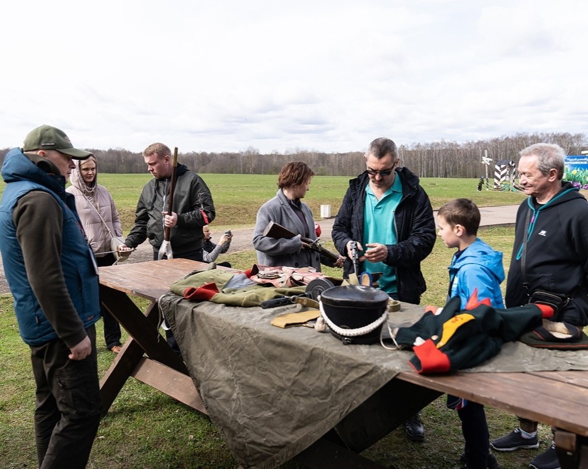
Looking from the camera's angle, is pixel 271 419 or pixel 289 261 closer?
pixel 271 419

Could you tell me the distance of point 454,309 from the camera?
1988 millimetres

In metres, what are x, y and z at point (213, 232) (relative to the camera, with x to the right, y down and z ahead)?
(-2.56, -0.05, 15.20)

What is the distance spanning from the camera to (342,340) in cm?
208

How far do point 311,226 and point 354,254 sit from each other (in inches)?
36.7

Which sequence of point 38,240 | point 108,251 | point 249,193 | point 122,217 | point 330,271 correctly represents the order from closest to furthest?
point 38,240 < point 108,251 < point 330,271 < point 122,217 < point 249,193

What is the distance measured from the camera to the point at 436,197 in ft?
101

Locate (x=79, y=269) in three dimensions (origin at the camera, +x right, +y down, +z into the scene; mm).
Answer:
(-1130, 183, 2508)

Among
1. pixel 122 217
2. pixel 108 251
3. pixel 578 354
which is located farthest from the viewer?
pixel 122 217

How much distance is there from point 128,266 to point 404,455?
2.59 metres

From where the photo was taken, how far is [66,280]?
2459mm

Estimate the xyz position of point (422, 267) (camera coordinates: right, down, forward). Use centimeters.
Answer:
(252, 64, 935)

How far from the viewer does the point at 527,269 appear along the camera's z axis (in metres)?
2.95

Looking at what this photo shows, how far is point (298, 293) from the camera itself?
9.20 feet

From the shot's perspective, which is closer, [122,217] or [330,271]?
[330,271]

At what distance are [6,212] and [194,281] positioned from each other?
113 centimetres

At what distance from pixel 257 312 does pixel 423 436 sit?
174cm

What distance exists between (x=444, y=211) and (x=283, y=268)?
1124 millimetres

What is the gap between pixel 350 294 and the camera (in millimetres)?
2082

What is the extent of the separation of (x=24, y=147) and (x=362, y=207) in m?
2.25

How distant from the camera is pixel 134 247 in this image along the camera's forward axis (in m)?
4.87

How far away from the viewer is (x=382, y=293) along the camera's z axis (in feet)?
6.86
